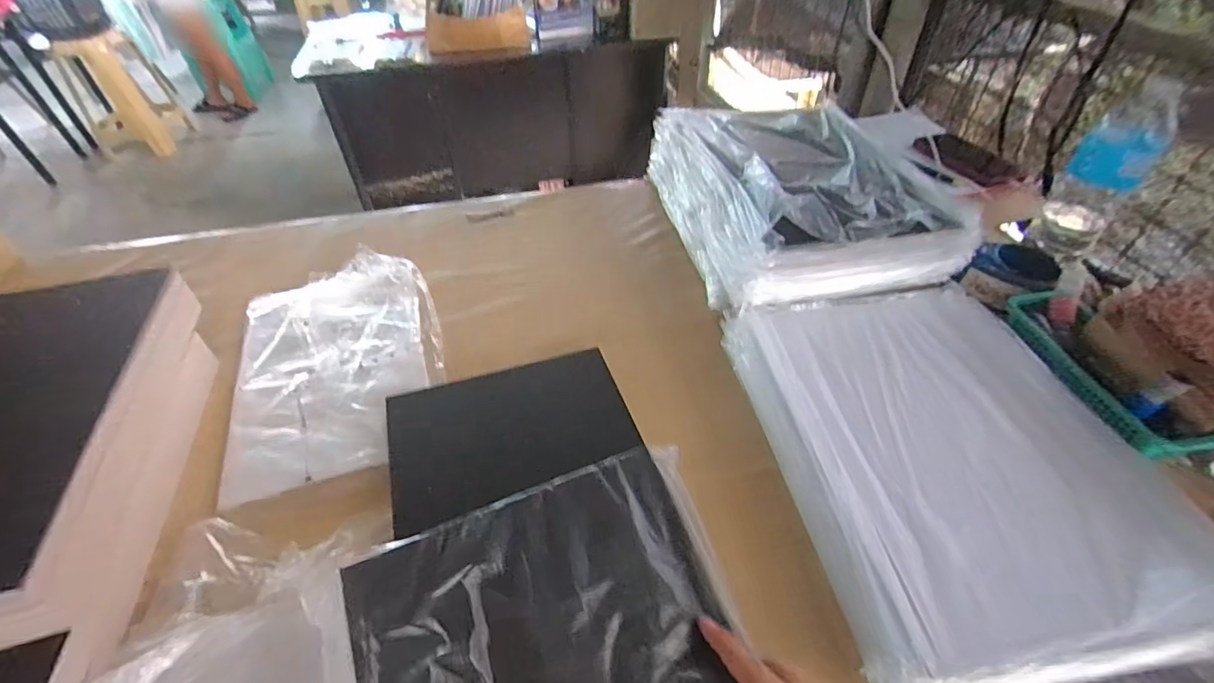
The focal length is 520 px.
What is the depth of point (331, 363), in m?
0.64
